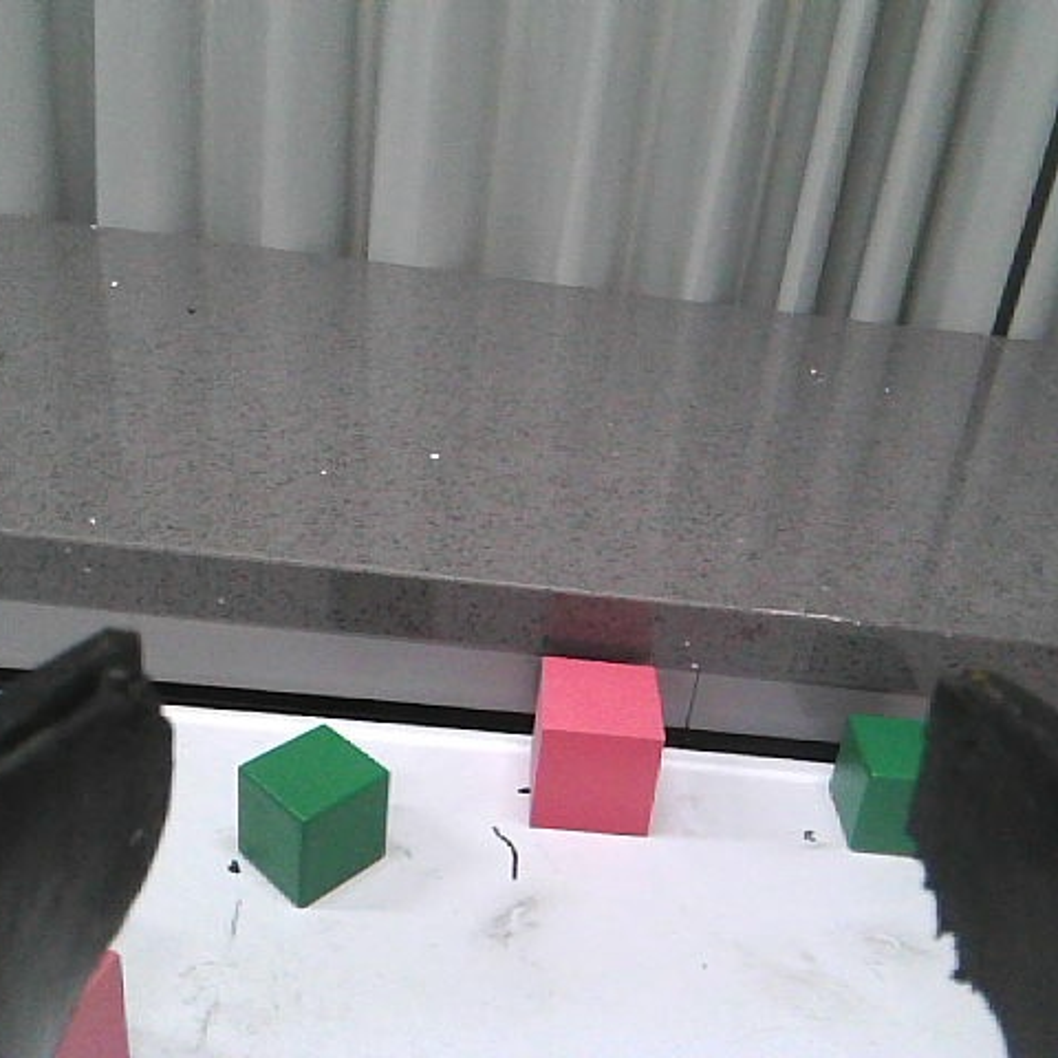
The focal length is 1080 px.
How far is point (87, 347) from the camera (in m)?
0.782
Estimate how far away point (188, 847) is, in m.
0.493
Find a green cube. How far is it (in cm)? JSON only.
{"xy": [314, 799], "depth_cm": 46.1}
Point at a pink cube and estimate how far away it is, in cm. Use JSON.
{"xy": [598, 739], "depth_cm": 50.6}
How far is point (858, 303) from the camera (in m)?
1.162
